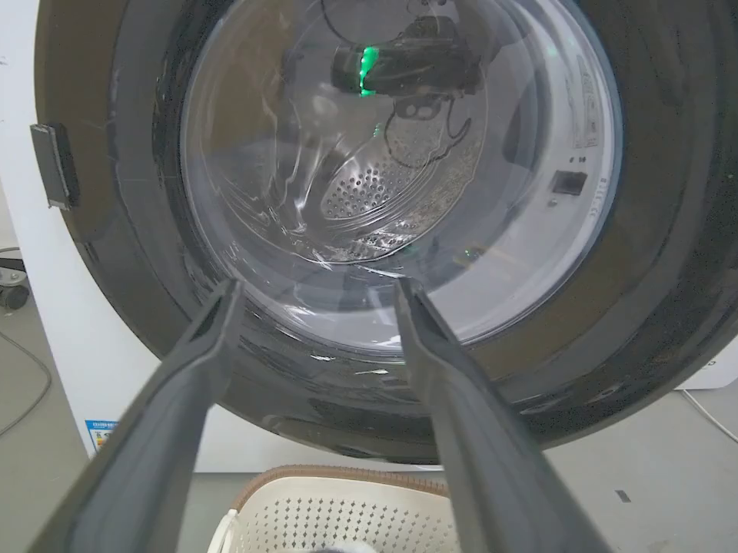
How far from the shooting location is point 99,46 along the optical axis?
0.715 feet

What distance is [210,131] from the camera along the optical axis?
298mm

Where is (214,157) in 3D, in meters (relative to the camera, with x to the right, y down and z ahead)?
(-0.135, -0.104, 0.310)

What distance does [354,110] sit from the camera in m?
0.332

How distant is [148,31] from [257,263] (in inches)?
8.27

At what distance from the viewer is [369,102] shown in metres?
0.330

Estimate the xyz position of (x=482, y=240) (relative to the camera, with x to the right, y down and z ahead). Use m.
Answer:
(0.113, -0.036, 0.395)

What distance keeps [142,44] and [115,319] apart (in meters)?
0.258

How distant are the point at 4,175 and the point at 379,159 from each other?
12.67 inches

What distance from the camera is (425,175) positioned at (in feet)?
1.229

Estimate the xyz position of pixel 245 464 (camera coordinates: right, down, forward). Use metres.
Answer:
(-0.171, 0.261, 0.505)

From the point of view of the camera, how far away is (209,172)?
31.4 cm

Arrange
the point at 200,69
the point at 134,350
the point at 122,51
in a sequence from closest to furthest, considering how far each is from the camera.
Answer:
the point at 122,51 → the point at 200,69 → the point at 134,350

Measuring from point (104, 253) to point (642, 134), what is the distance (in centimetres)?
44.0

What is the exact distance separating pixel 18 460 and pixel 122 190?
0.518 meters

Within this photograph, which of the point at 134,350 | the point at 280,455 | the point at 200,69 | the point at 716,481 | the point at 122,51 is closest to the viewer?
the point at 122,51

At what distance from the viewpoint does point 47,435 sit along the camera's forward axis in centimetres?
52.5

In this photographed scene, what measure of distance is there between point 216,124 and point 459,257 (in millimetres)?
268

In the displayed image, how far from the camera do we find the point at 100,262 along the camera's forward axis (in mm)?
288

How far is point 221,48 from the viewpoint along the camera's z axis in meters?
0.265

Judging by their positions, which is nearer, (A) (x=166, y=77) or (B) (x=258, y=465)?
(A) (x=166, y=77)

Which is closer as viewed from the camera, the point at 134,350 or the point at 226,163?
the point at 226,163

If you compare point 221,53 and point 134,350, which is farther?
point 134,350
